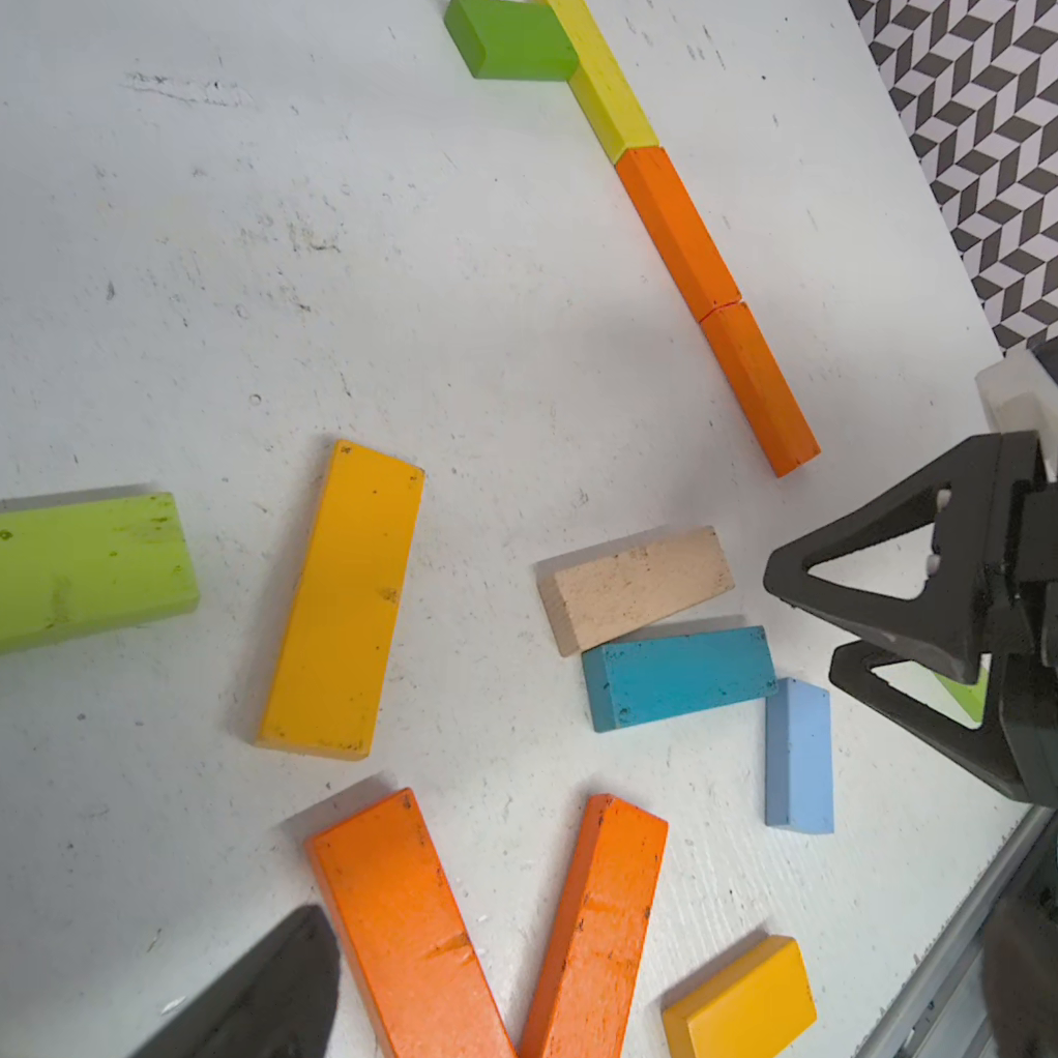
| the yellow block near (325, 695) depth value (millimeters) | 199 |
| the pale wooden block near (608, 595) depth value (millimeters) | 273 |
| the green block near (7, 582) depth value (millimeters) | 166 |
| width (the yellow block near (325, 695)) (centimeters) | 3.0 |
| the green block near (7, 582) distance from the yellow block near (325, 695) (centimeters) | 7.8 |
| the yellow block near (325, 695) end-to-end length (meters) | 0.089 |
